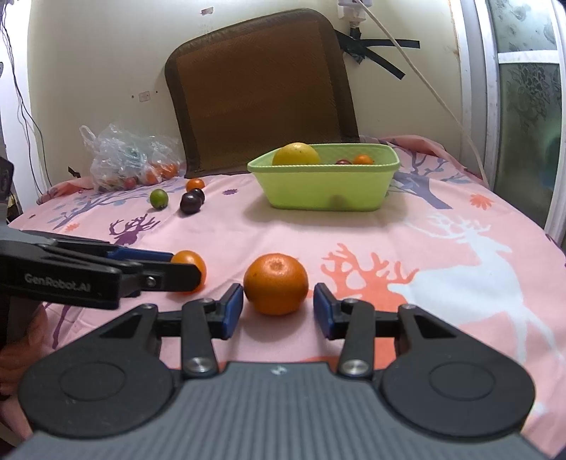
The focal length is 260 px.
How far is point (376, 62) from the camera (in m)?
0.445
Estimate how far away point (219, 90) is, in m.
0.509
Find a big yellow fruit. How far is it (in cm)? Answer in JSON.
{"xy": [296, 154], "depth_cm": 32.4}
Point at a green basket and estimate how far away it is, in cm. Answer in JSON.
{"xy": [323, 193], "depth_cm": 27.4}
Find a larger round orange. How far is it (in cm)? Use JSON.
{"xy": [276, 287], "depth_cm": 13.0}
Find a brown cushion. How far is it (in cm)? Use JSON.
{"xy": [261, 92], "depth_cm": 49.9}
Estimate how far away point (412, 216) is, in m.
0.252
